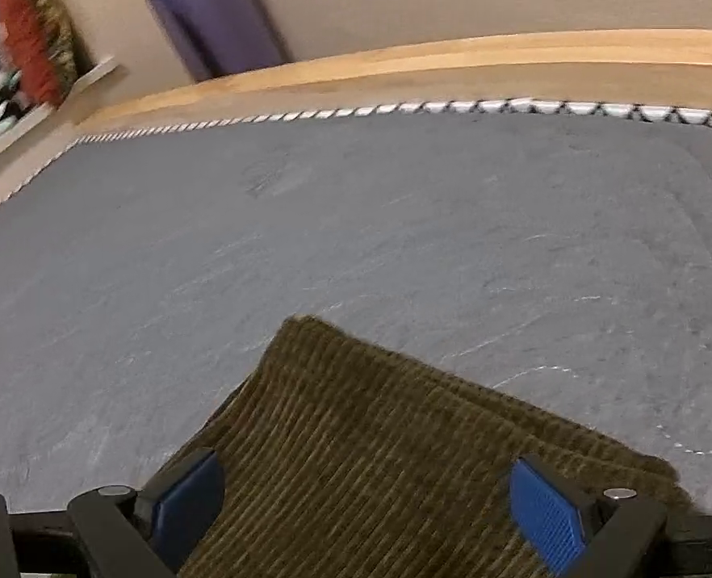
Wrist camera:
### Distance of the spot at pixel <709, 278> from the lens?
(A) 0.279 metres (B) 0.549 metres
A

### The spot at pixel <246, 61> and the spot at pixel <310, 190>: distance?
(A) 2.782 metres (B) 0.775 metres (C) 1.468 metres
B

### Looking at this photo, is the spot at pixel <521, 315> or the spot at pixel <246, 61> farther from where the picture was taken?
(A) the spot at pixel <246, 61> (B) the spot at pixel <521, 315>
A

### In terms of depth, which comes first from the camera: the spot at pixel <329, 211> or the spot at pixel <415, 349>?
(A) the spot at pixel <415, 349> (B) the spot at pixel <329, 211>
A

### Is the spot at pixel <224, 194> nearer the camera than the spot at pixel <310, 190>, or is it the reverse?
(A) the spot at pixel <224, 194> (B) the spot at pixel <310, 190>
B

### How far off is the spot at pixel <415, 349> from the spot at pixel <224, 194>?
(A) 0.574 metres (B) 0.376 metres
B

### In three-dimensional space, how far apart are the spot at pixel <521, 315> and the spot at pixel <709, 278>?
(A) 0.173 metres (B) 0.064 metres (C) 0.039 metres (D) 0.106 metres
D

